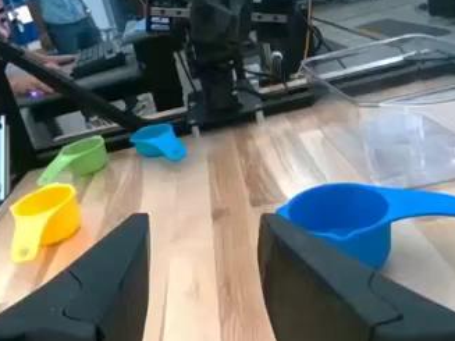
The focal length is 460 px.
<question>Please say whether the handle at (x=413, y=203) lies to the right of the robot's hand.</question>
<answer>yes</answer>
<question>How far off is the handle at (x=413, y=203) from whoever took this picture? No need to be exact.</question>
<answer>0.33 metres</answer>
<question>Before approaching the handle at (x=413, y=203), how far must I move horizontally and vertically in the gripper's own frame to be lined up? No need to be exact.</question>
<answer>0.17 metres right, 0.09 metres down</answer>
